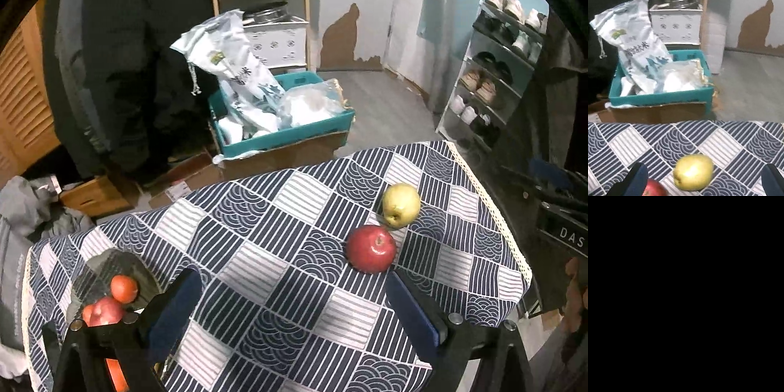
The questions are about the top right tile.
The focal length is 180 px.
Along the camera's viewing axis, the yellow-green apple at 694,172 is 30.0 centimetres out.
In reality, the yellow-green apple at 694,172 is 7.5 centimetres wide.
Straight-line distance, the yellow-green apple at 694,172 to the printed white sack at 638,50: 47.4 centimetres.
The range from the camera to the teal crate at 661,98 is 54.5 centimetres.
